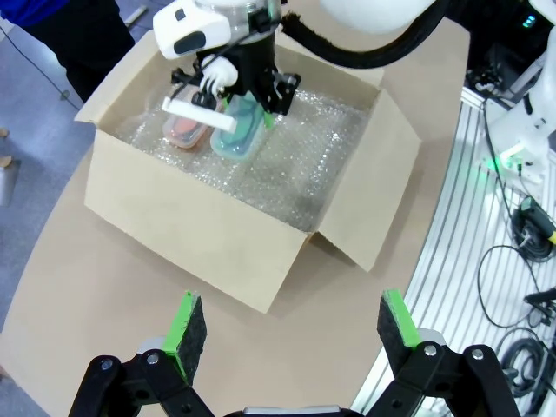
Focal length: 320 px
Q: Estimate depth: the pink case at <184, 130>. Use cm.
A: about 48.2 cm
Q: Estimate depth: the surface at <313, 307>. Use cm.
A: about 44.2 cm
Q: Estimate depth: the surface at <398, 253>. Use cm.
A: about 46.7 cm
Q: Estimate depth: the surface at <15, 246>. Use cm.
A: about 132.1 cm
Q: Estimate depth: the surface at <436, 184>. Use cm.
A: about 50.0 cm
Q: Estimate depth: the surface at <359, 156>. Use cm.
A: about 39.4 cm
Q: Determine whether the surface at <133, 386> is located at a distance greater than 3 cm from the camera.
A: yep
